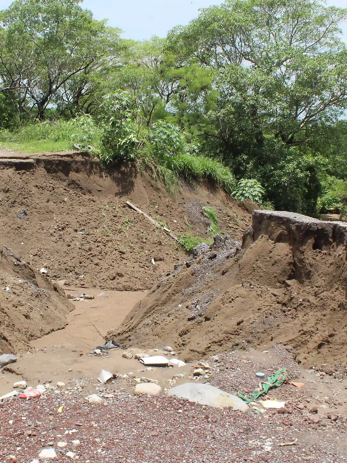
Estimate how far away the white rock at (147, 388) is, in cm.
403.5
